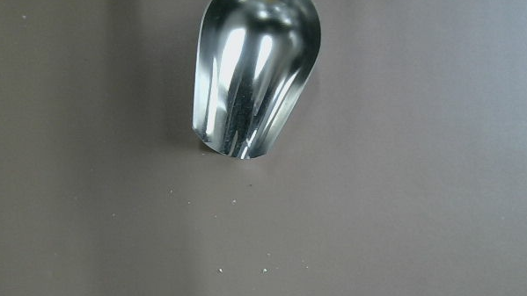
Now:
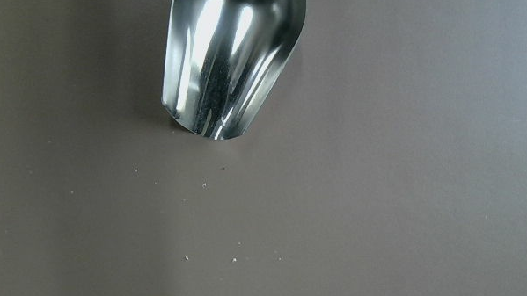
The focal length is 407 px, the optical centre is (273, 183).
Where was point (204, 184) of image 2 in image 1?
[234, 201]
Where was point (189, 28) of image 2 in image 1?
[215, 58]
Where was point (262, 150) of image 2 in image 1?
[286, 166]
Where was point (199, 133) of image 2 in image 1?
[226, 153]
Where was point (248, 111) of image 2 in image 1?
[271, 131]
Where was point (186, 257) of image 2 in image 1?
[220, 270]
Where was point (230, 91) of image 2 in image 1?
[254, 113]
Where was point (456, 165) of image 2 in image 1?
[470, 170]
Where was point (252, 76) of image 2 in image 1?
[274, 99]
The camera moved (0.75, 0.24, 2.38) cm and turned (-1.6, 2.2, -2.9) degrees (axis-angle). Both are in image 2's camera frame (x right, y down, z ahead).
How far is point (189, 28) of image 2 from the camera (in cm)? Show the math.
In image 1: (215, 58)
Lens distortion: small
With the camera's turn undone = (215, 58) rotated by (1.6, -2.2, 2.9) degrees = (205, 41)
Parallax in x = 205 − 189 = 16 px
Pixels from centre = 205 − 273 = -68 px
Depth = (focal length × move right − pixels from centre × move ahead) / parallax = (407 × 0.75 − (-68) × 2.38) / 16 = (305.25 − (-161.84)) / 16 = 467.09 / 16 = 29.2 cm
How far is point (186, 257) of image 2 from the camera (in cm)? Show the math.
In image 1: (220, 270)
Lens distortion: small
With the camera's turn undone = (220, 270) rotated by (1.6, -2.2, 2.9) degrees = (200, 255)
Parallax in x = 200 − 186 = 14 px
Pixels from centre = 200 − 273 = -73 px
Depth = (focal length × move right − pixels from centre × move ahead) / parallax = (407 × 0.75 − (-73) × 2.38) / 14 = (305.25 − (-173.74)) / 14 = 478.99 / 14 = 34.2 cm
